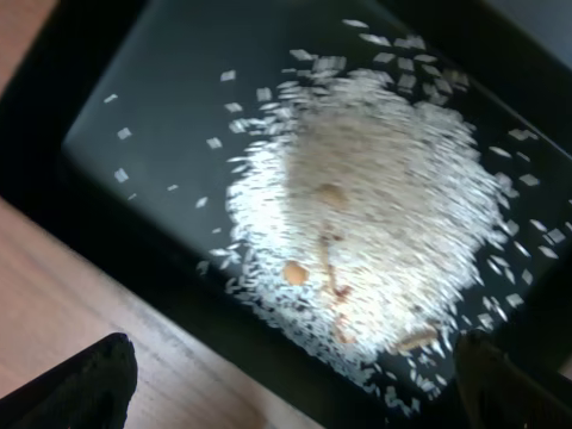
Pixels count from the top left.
What's the camera depth reading for point 234,352, in inches? A rough figure will do. Just the number.
7
Guess how far point 343,122 is from the lens. Use inches. A rough figure will do. Just the number.
8
How far into the scene is point 375,329, counting from the camera, in inches? A rough figure will do. Just the number.
8
Camera distance of point 536,99, in inches? A rough figure will do. Just the number.
7
Find the distance between point 184,193 and the camera. Use inches. A rough figure will do. Just the number.
8
